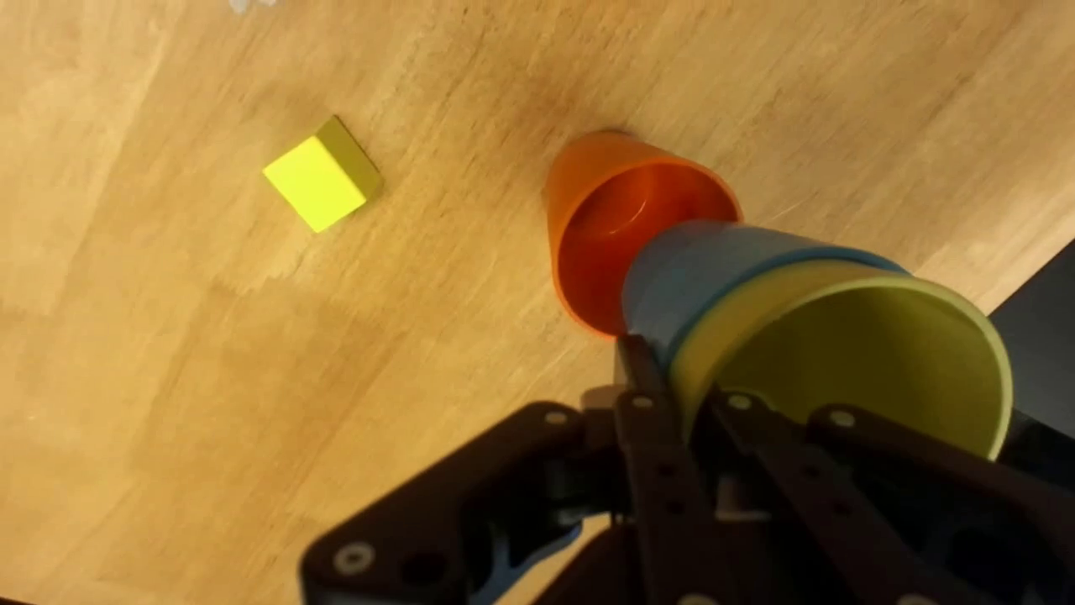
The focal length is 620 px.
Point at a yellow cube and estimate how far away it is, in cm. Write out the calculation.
Position in the image: (318, 181)
Opposite edges: (290, 205), (363, 149)
Span in the image = √((363 - 290)² + (205 - 149)²) = 92 px
Physical span ≈ 4.1 cm
Distance from the camera = focal length × physical span / span in the image = 620 × 4.1 / 92 = 27.6 cm
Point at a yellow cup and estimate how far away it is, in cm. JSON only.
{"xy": [874, 362], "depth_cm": 17.9}
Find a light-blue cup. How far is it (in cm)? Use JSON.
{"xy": [697, 261], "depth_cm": 17.1}
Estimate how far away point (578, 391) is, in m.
0.373
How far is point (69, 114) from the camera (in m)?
0.259
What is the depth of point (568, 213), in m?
0.221
